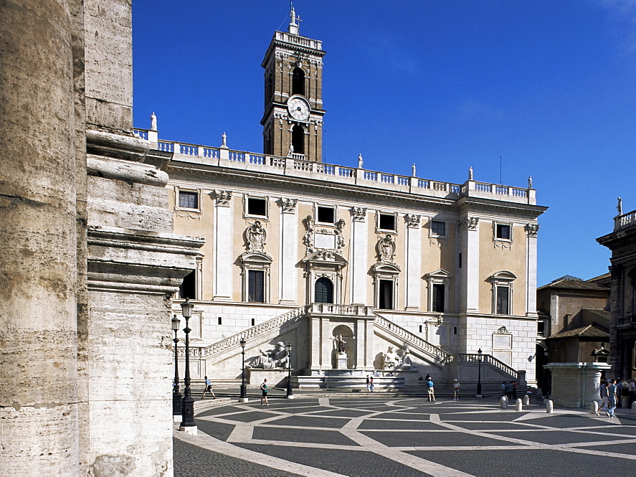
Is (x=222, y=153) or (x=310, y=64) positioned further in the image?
(x=310, y=64)

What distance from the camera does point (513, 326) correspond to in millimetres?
47895

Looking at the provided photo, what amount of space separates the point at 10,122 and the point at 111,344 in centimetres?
188

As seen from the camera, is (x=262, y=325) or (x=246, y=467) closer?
(x=246, y=467)

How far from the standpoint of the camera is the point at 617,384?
110 feet

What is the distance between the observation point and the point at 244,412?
24.5 metres

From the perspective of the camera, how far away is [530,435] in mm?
18402

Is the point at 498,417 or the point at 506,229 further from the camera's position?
the point at 506,229

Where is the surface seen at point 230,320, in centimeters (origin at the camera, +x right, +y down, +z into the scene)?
(-580, 546, 4022)

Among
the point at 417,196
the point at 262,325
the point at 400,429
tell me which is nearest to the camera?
the point at 400,429

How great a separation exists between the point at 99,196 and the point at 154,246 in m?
0.54

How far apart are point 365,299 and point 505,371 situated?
11066 mm

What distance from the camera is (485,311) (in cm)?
4712

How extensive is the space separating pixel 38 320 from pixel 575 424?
2225 cm

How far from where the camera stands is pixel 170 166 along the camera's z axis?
38709 millimetres

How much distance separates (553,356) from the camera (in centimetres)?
5932

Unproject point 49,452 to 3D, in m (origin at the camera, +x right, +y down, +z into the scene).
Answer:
(-1.38, 1.10, 3.10)

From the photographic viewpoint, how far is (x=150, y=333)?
14.9ft

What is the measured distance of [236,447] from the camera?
593 inches

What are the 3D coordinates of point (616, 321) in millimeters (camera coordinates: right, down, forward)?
(21120, 5889, 43303)

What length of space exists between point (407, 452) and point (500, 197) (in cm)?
3741

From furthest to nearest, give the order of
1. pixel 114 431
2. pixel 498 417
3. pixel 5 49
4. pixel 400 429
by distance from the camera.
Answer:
pixel 498 417 > pixel 400 429 > pixel 114 431 > pixel 5 49

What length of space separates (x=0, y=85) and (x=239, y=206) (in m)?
39.0
